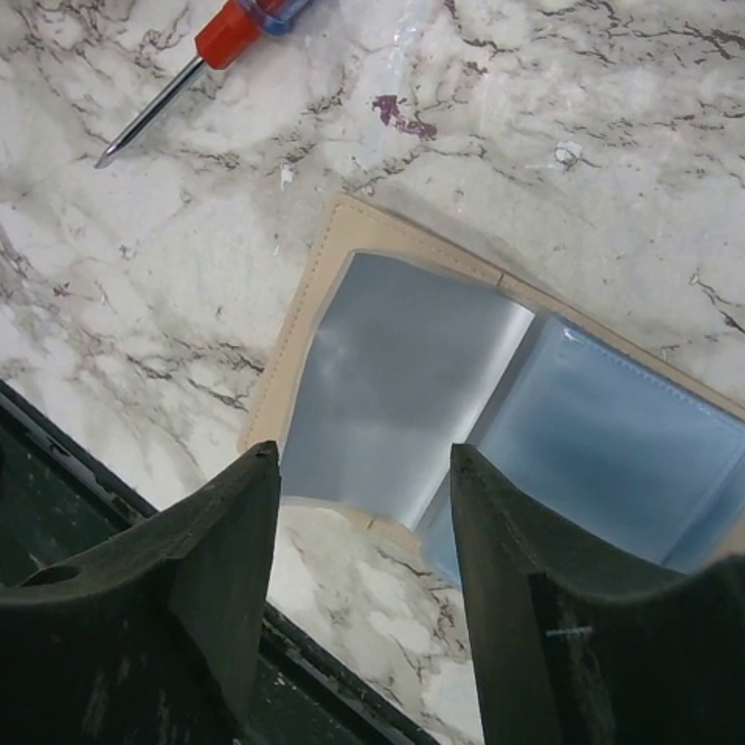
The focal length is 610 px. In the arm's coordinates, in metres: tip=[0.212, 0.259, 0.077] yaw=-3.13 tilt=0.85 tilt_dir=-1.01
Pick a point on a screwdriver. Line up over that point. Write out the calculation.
Screwdriver: pixel (249, 24)
Where the gripper would land: (454, 411)
Offset right in the picture: about -0.068 m
Offset up in the picture: about 0.125 m
Picture right, in the arm's axes = (cos(yaw), sin(yaw)) = (cos(-3.13), sin(-3.13)) = (-1.000, -0.012)
Picture up, in the arm's axes = (-sin(yaw), cos(yaw)) = (0.012, -1.000)
Move = offset right * picture right + offset up * picture up = -0.068 * (-1.000, -0.012) + 0.125 * (0.012, -1.000) = (0.070, -0.124) m
Target = tip + move = (0.212, 0.259) + (0.070, -0.124) = (0.282, 0.135) m
Distance to move = sqrt(0.070^2 + (-0.124)^2) = 0.142 m
Lined up before the move (within 0.02 m)? 0.142 >= 0.02, so no
